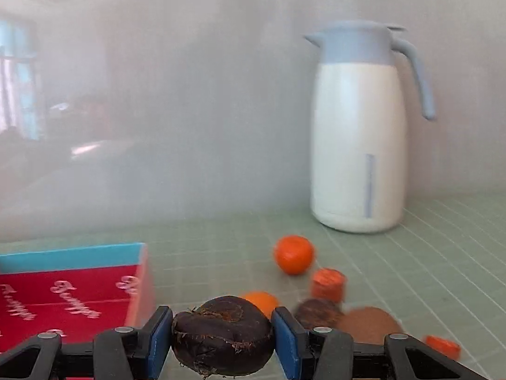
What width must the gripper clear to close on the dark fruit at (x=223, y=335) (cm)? About 3.6cm
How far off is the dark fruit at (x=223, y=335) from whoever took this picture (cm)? About 11.5cm
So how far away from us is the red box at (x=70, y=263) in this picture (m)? About 0.305m
